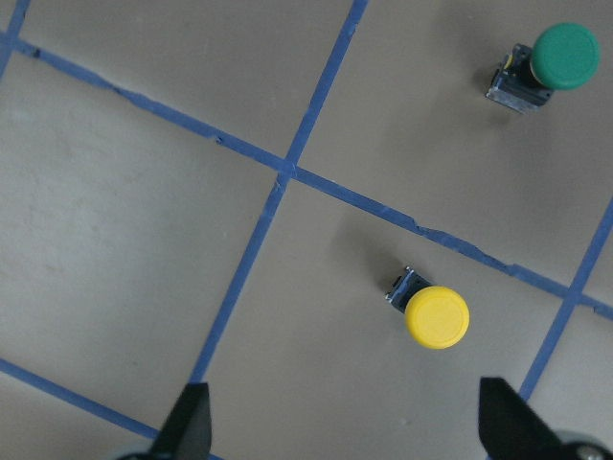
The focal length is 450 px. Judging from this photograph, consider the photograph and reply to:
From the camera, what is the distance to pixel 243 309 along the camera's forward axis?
1.152 feet

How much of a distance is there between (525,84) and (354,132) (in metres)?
0.119

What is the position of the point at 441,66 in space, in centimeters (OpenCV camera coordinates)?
(9.9, -12.2, 33.2)

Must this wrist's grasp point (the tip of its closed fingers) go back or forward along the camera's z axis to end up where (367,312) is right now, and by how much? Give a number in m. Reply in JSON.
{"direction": "forward", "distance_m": 0.188}

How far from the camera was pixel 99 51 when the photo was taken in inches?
13.39

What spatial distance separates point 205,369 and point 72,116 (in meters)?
0.224

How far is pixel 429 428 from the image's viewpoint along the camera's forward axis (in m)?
0.353

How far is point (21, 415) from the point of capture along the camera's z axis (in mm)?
365

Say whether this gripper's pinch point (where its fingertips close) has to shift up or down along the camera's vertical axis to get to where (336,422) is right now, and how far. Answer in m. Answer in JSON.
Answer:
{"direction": "down", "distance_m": 0.096}

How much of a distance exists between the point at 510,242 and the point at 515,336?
7.3cm

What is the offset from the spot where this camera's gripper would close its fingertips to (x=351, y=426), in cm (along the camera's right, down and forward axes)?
(2.2, 9.9, 19.5)

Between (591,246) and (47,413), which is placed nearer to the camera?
(591,246)

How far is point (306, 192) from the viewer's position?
0.343m

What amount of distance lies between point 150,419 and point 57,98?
265 millimetres

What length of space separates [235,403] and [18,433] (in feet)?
0.604

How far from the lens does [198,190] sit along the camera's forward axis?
0.345 m

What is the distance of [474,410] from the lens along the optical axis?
0.351 meters

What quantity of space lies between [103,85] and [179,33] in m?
0.071

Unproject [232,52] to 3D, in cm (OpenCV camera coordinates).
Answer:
(-5.8, -13.4, 33.7)

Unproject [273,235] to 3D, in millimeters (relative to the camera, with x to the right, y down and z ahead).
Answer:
(-27, 4, 346)

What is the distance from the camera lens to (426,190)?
13.35 inches

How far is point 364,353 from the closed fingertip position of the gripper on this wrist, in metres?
0.197

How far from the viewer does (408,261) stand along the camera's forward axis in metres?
0.344

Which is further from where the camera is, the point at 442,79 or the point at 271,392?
the point at 271,392
